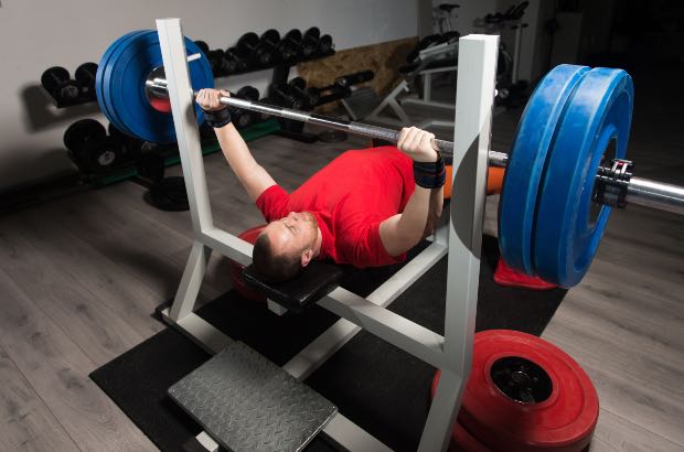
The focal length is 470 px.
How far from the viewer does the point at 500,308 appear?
5.35 feet

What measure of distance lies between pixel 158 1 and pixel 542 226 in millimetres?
2943

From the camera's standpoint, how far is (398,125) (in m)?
3.77

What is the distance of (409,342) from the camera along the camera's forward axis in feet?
3.58

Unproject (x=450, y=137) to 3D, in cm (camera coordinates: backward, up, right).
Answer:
(-354, 67, 82)

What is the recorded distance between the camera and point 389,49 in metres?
4.55

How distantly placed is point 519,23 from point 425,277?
11.9ft

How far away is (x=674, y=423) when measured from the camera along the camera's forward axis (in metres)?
1.21

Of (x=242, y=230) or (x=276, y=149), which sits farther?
(x=276, y=149)

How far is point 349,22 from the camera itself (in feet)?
13.4

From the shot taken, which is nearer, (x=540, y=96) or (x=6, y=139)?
(x=540, y=96)

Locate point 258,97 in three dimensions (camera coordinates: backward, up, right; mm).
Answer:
(-3309, 906, -587)

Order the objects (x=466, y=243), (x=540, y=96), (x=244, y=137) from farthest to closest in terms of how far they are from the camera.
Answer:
(x=244, y=137), (x=466, y=243), (x=540, y=96)

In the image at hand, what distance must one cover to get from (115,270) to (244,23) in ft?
7.14

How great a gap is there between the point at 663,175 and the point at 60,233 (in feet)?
10.5

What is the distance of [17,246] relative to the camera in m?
2.19

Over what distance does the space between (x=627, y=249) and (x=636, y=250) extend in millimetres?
33

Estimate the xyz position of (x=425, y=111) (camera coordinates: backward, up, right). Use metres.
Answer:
(-4.14, 1.01, 0.73)

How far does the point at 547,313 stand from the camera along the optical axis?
5.24 feet

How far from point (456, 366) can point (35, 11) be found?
275 centimetres

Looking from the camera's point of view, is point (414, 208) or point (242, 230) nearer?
point (414, 208)

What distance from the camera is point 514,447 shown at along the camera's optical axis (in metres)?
1.03

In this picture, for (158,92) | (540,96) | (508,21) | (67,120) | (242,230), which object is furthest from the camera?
(508,21)
